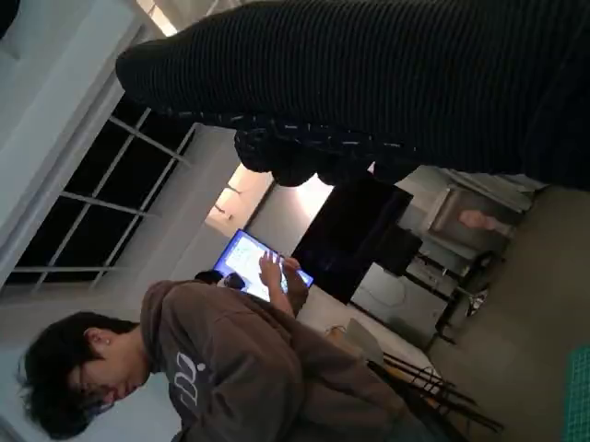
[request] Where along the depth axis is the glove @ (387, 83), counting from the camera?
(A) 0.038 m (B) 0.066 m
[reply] B
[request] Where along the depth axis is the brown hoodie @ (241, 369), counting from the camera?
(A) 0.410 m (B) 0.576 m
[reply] B
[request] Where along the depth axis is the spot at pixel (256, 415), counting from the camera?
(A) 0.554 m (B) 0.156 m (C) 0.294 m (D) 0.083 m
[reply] A
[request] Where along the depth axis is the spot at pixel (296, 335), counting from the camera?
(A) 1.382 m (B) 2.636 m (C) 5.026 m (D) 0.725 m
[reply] D
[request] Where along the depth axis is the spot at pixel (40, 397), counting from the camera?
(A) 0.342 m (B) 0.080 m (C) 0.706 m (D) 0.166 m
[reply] C
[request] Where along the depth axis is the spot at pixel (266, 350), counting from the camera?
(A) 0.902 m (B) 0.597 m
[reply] B
